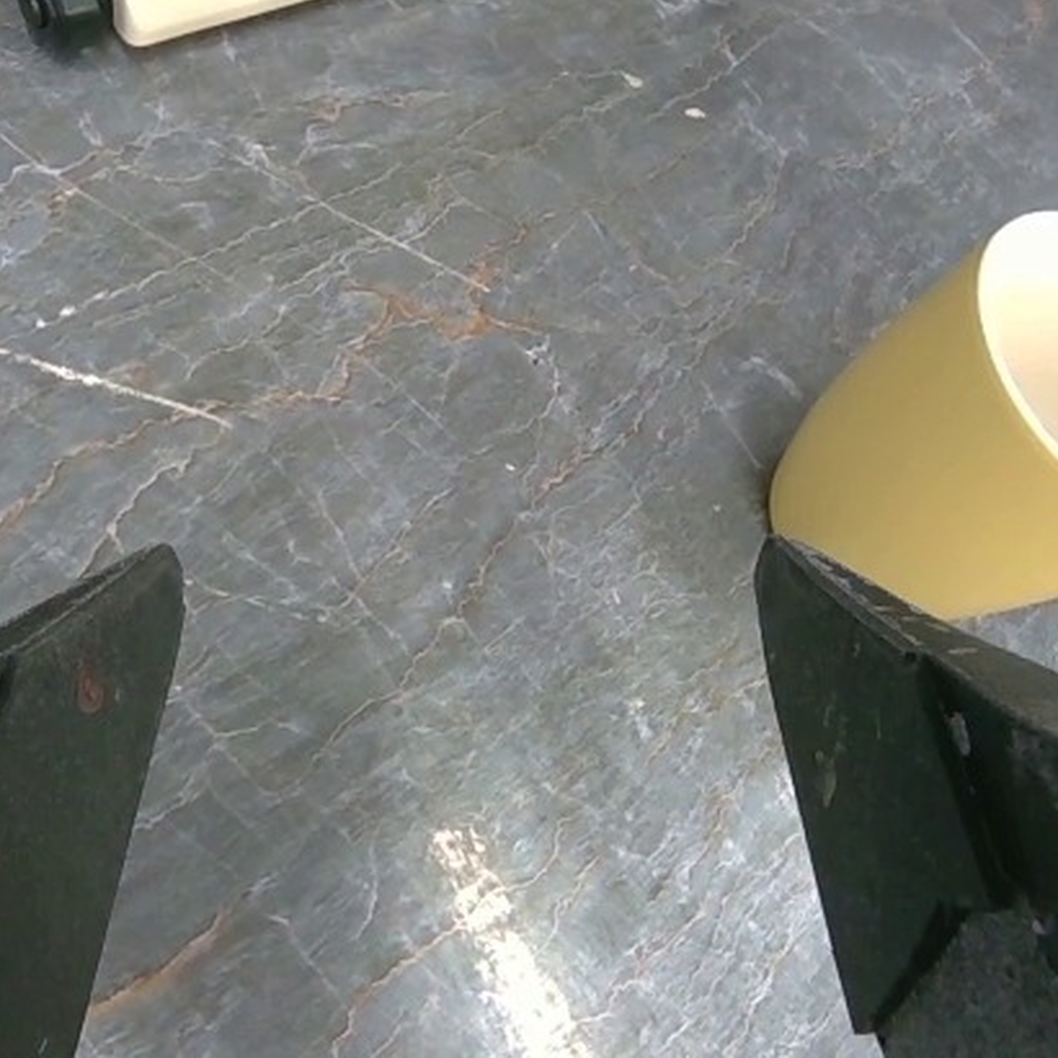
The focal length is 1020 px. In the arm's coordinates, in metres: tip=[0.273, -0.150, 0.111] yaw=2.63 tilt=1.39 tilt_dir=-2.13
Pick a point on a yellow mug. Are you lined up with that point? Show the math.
Yellow mug: pixel (1018, 427)
Going straight down, the gripper lands at: (352, 726)
Gap right in the picture ≈ 0.115 m
Gap up in the picture ≈ 0.044 m
Picture right, in the arm's axes = (cos(yaw), sin(yaw)) = (cos(2.63), sin(2.63)) = (-0.872, 0.490)
Picture up, in the arm's axes = (-sin(yaw), cos(yaw)) = (-0.490, -0.872)
Move = gap right × picture right + gap up × picture up = 0.115 × (-0.872, 0.490) + 0.044 × (-0.490, -0.872) = (-0.122, 0.018) m
Goal = tip + move = (0.273, -0.150) + (-0.122, 0.018) = (0.151, -0.132) m
Length of the move = √((-0.122)² + 0.018²) = 0.123 m
Lined up (within 0.02 m)? 0.123 ≥ 0.02, so no
